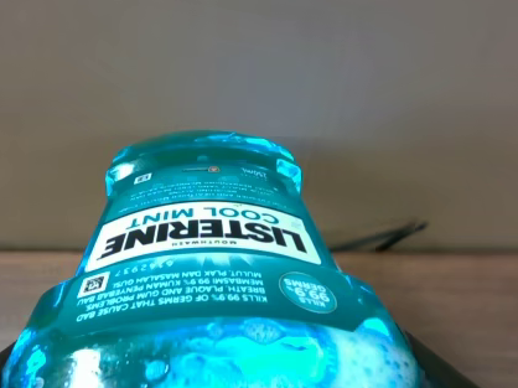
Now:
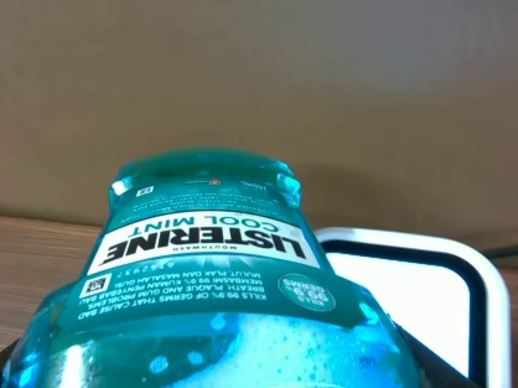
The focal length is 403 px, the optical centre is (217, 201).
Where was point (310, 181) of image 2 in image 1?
hidden
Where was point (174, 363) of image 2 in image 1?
moved
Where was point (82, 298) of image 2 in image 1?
on the gripper
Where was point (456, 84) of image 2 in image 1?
[312, 156]
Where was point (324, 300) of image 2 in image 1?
on the gripper
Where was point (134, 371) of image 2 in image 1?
moved
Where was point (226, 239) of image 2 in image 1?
moved
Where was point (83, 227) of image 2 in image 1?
[13, 254]
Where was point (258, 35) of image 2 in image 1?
[182, 125]
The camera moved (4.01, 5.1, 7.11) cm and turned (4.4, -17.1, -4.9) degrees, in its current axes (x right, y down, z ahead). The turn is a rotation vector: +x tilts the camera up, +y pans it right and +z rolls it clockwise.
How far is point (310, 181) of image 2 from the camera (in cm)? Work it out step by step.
In image 1: hidden, so can't triangulate
Depth by eye ~ 25.1 cm
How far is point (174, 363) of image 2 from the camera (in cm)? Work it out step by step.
In image 1: it moved, so can't triangulate
Depth by eye ~ 6.3 cm
